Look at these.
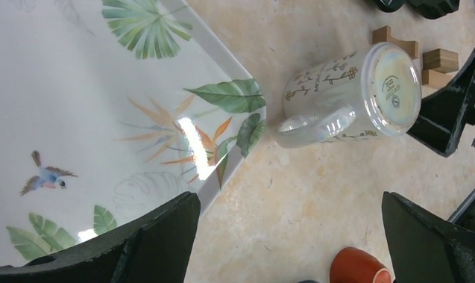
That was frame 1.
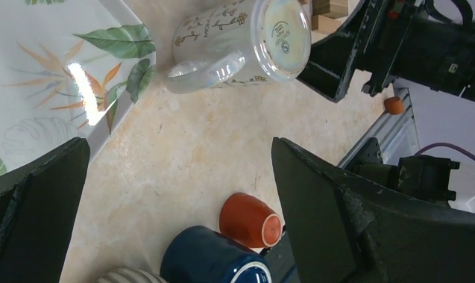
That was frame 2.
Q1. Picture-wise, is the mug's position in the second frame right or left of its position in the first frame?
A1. left

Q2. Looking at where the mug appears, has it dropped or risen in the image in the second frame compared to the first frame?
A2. risen

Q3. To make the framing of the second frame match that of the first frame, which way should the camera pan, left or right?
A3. left

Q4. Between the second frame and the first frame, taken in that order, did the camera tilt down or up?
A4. up

